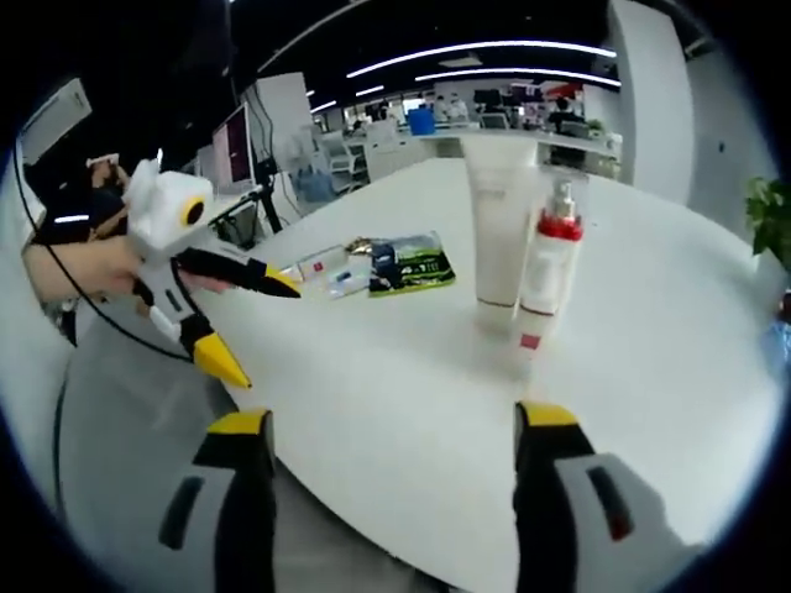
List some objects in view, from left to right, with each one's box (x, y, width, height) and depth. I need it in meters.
1. computer monitor: [213, 104, 42, 90], 0.548 m
2. small white packet: [297, 245, 52, 37], 0.406 m
3. white office chair: [321, 131, 46, 64], 3.146 m
4. small white packet: [328, 257, 43, 42], 0.379 m
5. black green packet: [370, 231, 86, 67], 0.377 m
6. white squeeze tube: [461, 133, 80, 201], 0.167 m
7. computer monitor: [473, 89, 29, 17], 3.612 m
8. computer monitor: [480, 114, 29, 16], 2.754 m
9. computer monitor: [510, 85, 18, 19], 3.144 m
10. white red pump bottle: [514, 180, 69, 183], 0.141 m
11. computer monitor: [560, 121, 30, 17], 2.226 m

